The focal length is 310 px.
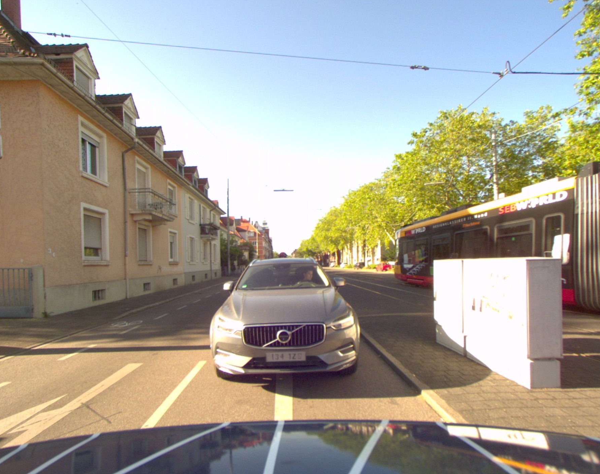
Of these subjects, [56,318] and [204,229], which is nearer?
[56,318]

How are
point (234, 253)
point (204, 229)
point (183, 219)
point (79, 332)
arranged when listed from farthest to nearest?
1. point (234, 253)
2. point (204, 229)
3. point (183, 219)
4. point (79, 332)

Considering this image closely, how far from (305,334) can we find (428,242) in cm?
1606

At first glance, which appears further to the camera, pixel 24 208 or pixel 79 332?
pixel 24 208

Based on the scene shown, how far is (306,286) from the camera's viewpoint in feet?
18.6

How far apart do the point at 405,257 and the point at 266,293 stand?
12.9 metres

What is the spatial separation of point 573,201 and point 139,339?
1064 centimetres

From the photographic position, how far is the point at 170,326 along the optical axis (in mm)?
8370

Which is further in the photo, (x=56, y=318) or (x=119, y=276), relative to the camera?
(x=119, y=276)

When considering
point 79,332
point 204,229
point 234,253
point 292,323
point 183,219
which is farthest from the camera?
point 234,253

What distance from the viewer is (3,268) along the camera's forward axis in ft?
28.5

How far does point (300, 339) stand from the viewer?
10.8 feet

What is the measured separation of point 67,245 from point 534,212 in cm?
1416

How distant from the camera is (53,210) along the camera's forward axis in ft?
30.8

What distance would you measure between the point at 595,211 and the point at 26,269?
1474 centimetres

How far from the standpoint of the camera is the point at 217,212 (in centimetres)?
3333

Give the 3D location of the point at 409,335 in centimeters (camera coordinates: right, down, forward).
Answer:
(226, 206, 638)

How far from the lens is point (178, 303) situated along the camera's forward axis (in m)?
13.5

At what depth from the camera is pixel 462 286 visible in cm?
450

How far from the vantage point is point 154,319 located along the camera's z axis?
9.59 metres

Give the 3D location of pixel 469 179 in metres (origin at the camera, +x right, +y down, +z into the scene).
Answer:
(14.94, -4.98, 29.06)

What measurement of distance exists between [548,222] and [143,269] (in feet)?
52.7

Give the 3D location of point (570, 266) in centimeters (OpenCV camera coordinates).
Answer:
(626, 73, 753)
